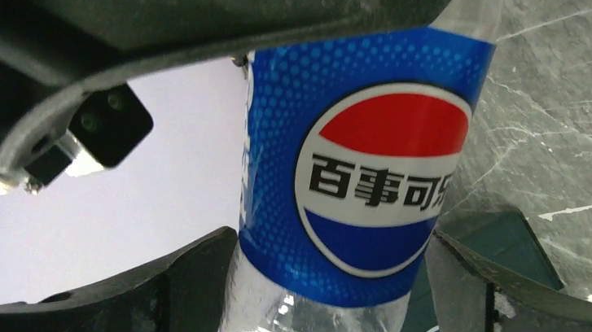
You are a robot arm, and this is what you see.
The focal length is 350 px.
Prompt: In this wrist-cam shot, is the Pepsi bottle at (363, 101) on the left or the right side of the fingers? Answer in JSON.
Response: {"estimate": "right"}

